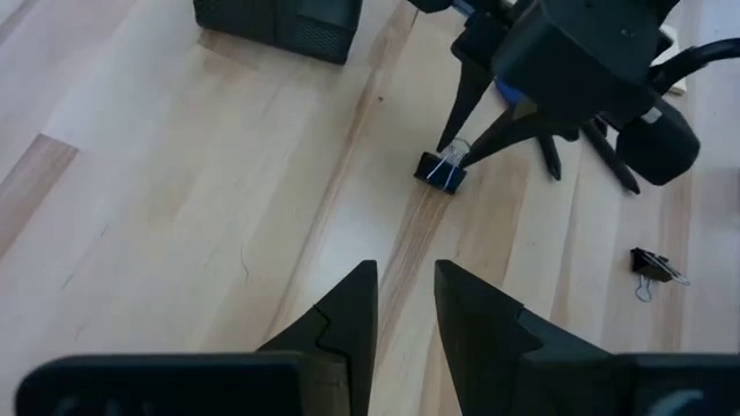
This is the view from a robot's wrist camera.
Tell me the distance from the viewpoint to the spot at (722, 142). A rough figure will do.
38 cm.
Tell me the distance from the viewpoint to the spot at (639, 79). A rough figure will do.
14 cm.
Tell me the distance from the viewpoint to the spot at (500, 23). A rough figure will do.
20 cm.
Tell me the distance from the viewpoint to the spot at (133, 51). A rough figure will do.
24 cm.
Tell me the distance from the viewpoint to the spot at (326, 288). A rough figure will do.
24 cm.
Tell me the distance from the viewpoint to the spot at (622, 117). A rough figure will do.
19 cm.
What's the camera's distance to the spot at (356, 69)? A rough figure will do.
Around 29 cm.
